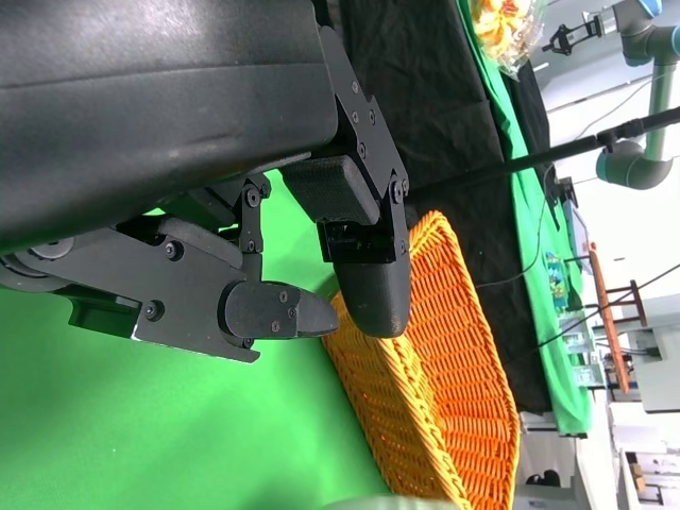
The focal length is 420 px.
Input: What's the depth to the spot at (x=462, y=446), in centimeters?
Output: 46.9 cm
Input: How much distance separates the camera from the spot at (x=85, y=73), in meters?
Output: 0.047 m
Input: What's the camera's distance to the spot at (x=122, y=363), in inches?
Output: 8.6 in
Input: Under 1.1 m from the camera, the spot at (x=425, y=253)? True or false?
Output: true
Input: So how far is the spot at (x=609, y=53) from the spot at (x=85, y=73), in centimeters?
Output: 161.9 cm
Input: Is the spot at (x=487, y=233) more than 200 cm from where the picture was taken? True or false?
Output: false
